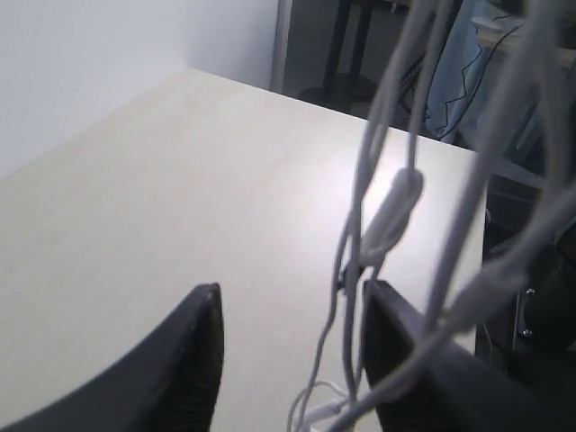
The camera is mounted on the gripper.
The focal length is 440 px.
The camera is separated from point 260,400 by 45.8 centimeters.
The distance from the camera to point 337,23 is 252.4 centimeters.
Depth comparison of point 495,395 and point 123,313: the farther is point 123,313.
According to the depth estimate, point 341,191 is 74.5 centimeters from the camera.
